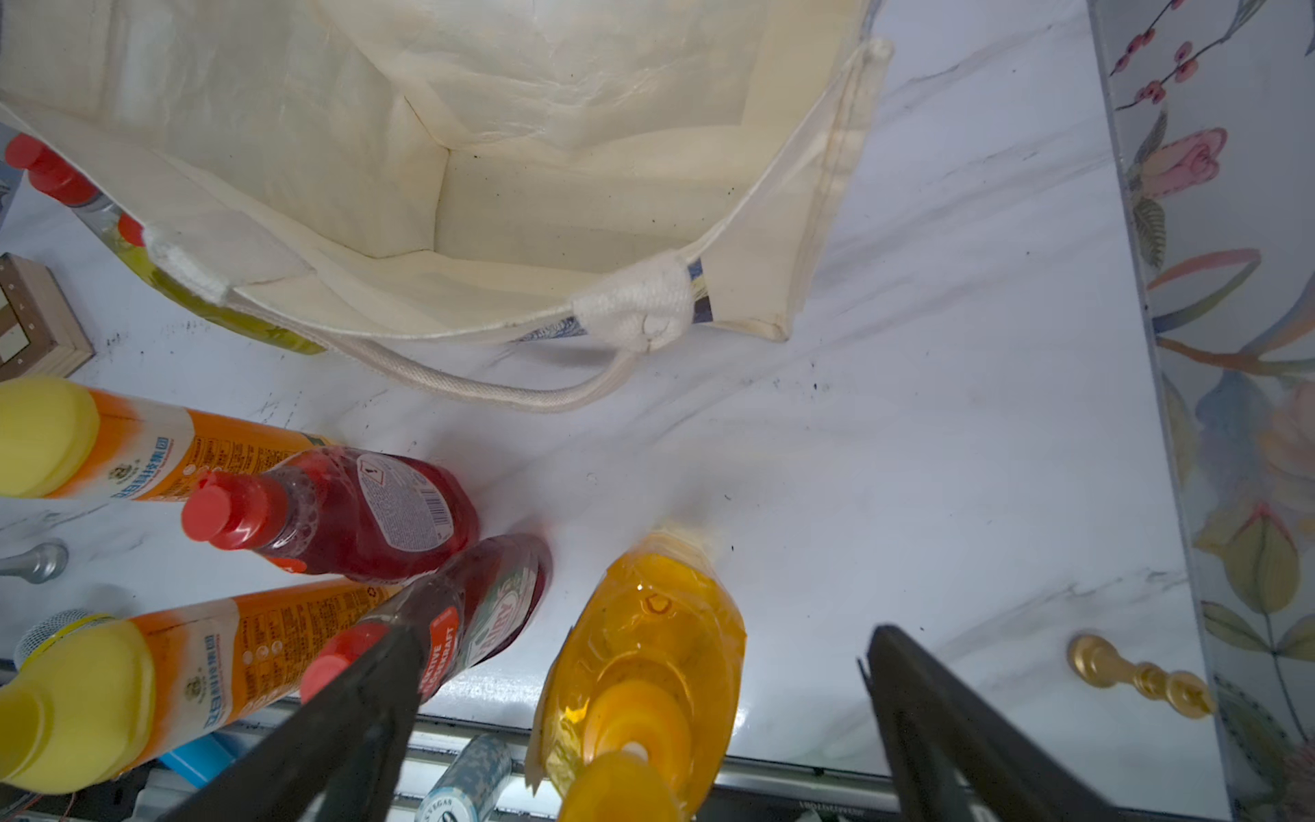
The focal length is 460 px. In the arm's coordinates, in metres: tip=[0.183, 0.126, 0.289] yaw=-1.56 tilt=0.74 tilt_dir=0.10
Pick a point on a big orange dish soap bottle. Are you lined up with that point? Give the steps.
Big orange dish soap bottle: at (120, 689)
Where the gripper would land if lowered vertically: (673, 563)
Gap right in the image ≈ -0.214 m
Gap up in the image ≈ -0.035 m
Image right, in the arm's axes = (cos(yaw), sin(yaw)) = (cos(-1.56), sin(-1.56)) = (0.011, -1.000)
Image up, in the arm's axes = (-sin(yaw), cos(yaw)) = (1.000, 0.011)
Move = gap right * image right + gap up * image up = -0.214 * (0.011, -1.000) + (-0.035) * (1.000, 0.011) = (-0.037, 0.214) m
Target = tip + move = (0.183, 0.126) + (-0.037, 0.214) = (0.146, 0.340) m
Length of the move = sqrt((-0.037)^2 + 0.214^2) = 0.217 m
Lined up (within 0.02 m)? 0.217 >= 0.02, so no
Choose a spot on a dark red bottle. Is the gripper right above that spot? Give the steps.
Dark red bottle: at (363, 515)
Where the gripper would land if lowered vertically: (673, 563)
Gap right in the image ≈ -0.170 m
Gap up in the image ≈ 0.030 m
Image right, in the arm's axes = (cos(yaw), sin(yaw)) = (cos(-1.56), sin(-1.56)) = (0.011, -1.000)
Image up, in the arm's axes = (-sin(yaw), cos(yaw)) = (1.000, 0.011)
Move = gap right * image right + gap up * image up = -0.170 * (0.011, -1.000) + 0.030 * (1.000, 0.011) = (0.028, 0.170) m
Target = tip + move = (0.183, 0.126) + (0.028, 0.170) = (0.211, 0.296) m
Length of the move = sqrt(0.028^2 + 0.170^2) = 0.172 m
Lined up (within 0.02 m)? 0.172 >= 0.02, so no
